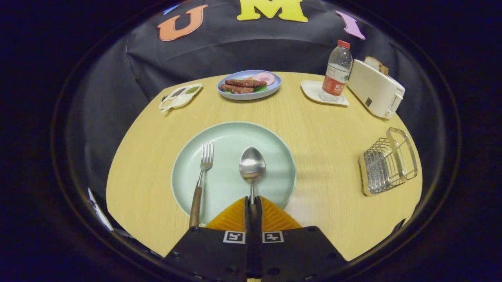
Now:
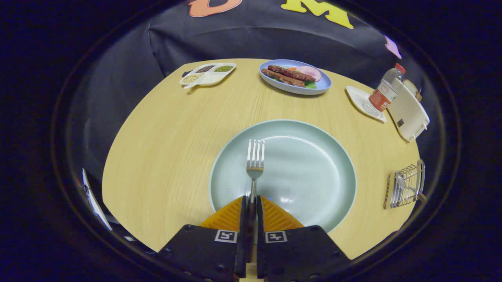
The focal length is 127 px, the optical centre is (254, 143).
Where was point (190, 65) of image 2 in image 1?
[167, 90]
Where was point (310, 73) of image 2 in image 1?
[264, 79]
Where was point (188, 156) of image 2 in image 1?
[166, 161]
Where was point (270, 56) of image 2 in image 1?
[233, 70]
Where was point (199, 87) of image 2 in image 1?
[173, 109]
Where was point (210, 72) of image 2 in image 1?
[182, 94]
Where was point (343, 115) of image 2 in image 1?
[294, 109]
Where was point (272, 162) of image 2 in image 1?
[219, 157]
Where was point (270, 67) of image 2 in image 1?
[226, 82]
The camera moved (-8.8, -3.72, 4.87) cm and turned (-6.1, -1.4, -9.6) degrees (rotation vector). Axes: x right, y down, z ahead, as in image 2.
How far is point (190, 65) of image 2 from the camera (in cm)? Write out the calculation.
In image 1: (167, 90)
Lens distortion: too large to triangulate
Estimated depth: about 43.3 cm
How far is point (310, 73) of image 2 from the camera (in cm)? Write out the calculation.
In image 1: (264, 79)
Lens distortion: too large to triangulate
Estimated depth: about 31.9 cm
